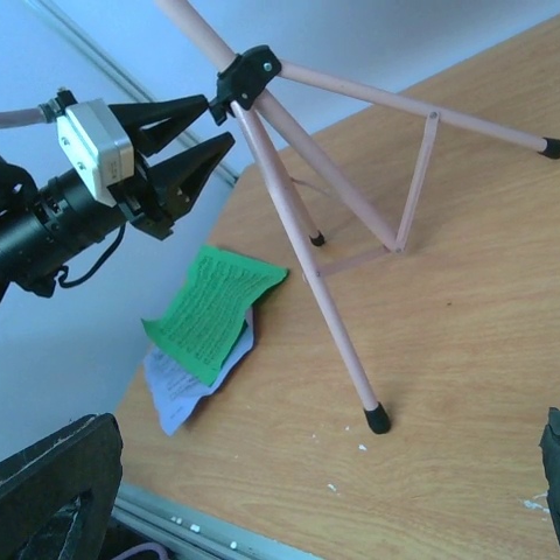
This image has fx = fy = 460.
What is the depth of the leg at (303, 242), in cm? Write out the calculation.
True span ~ 30.0 cm
Edges: (247, 110), (385, 432)
Span in the image = sqrt((385 - 247)**2 + (432 - 110)**2) = 350 px
Distance = focal length * true span / span in the image = 460 * 30.0 / 350 = 39.4 cm
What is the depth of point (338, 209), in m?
0.699
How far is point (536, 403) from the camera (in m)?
0.347
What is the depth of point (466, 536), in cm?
32.6
